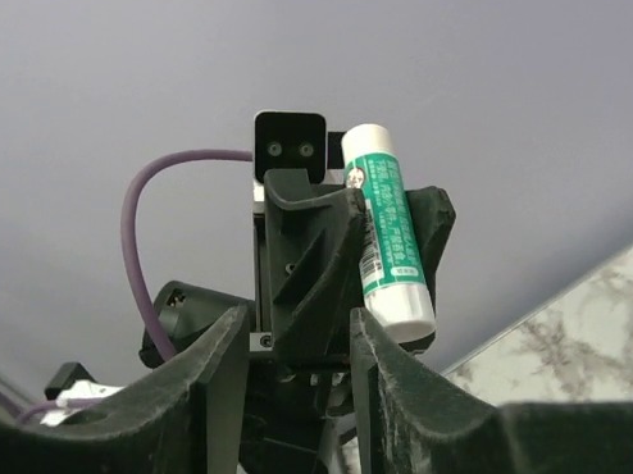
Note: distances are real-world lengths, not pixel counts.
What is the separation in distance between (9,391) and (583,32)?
94.4 cm

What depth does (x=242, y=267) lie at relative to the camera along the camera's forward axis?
70.7 cm

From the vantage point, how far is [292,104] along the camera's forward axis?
2.086ft

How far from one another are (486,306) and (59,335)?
641 mm

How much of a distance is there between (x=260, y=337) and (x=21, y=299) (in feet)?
1.928

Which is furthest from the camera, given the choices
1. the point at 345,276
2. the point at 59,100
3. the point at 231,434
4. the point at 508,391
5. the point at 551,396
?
the point at 508,391

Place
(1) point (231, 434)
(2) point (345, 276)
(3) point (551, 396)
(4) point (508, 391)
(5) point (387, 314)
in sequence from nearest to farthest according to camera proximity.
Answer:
1. (1) point (231, 434)
2. (5) point (387, 314)
3. (2) point (345, 276)
4. (3) point (551, 396)
5. (4) point (508, 391)

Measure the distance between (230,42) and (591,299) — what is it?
60.4 centimetres

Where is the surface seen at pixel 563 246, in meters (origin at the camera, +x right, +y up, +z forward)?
(0.386, -0.015, 0.779)

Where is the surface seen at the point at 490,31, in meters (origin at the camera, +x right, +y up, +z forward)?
(0.222, 0.262, 0.644)

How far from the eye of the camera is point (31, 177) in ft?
2.025

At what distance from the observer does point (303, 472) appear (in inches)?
12.44

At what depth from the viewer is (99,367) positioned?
28.63 inches

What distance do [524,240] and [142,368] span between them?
607mm

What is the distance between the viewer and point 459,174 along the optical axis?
70.7 centimetres

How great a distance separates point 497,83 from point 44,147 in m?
0.581

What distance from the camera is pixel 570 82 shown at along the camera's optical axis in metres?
0.685

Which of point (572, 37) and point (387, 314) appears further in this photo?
point (572, 37)

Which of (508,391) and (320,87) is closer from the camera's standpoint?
(320,87)

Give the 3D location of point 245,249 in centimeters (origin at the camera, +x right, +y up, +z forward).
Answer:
(-9.8, -1.7, 69.8)

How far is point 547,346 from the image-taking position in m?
0.701

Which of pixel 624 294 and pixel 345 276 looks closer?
pixel 345 276

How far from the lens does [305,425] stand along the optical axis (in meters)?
0.310
